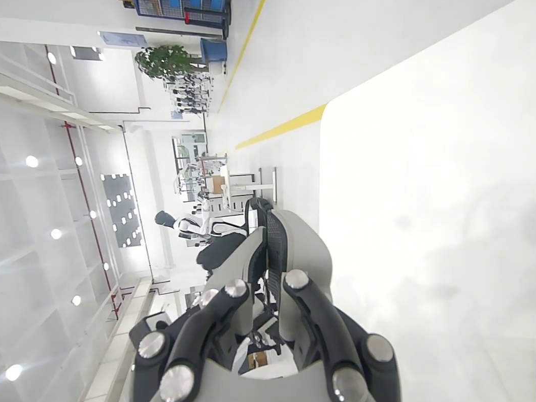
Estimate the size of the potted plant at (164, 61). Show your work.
Actual span ≈ 113.0 cm
Edges: (137, 64), (194, 58)
Apparent span = √((194 - 137)² + (64 - 58)²) = 57 px
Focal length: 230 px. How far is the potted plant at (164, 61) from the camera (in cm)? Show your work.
Distance from the camera = focal length × actual span / apparent span = 230 × 113.0 / 57 = 456.0 cm
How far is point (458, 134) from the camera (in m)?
0.27
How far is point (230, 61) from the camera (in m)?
4.43
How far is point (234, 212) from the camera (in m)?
3.49
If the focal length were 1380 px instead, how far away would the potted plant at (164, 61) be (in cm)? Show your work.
Distance from the camera = focal length × actual span / apparent span = 1380 × 113.0 / 57 = 2735.8 cm
